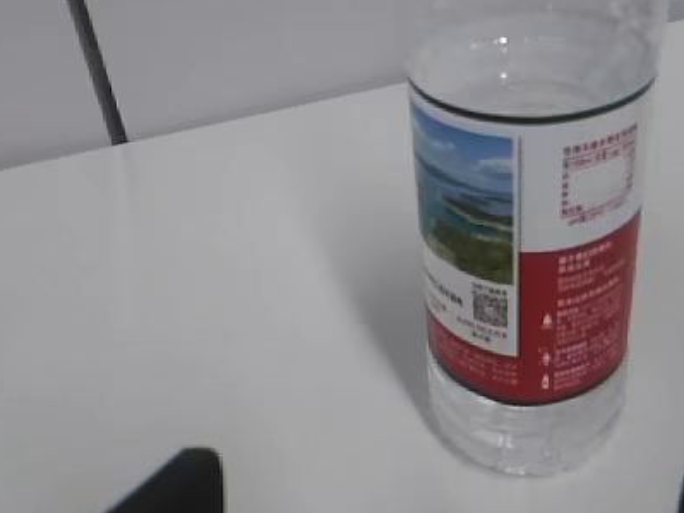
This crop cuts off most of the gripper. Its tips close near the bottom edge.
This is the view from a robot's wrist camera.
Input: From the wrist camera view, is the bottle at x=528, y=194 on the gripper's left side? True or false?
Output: false
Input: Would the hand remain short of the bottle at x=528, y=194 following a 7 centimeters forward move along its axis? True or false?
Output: true
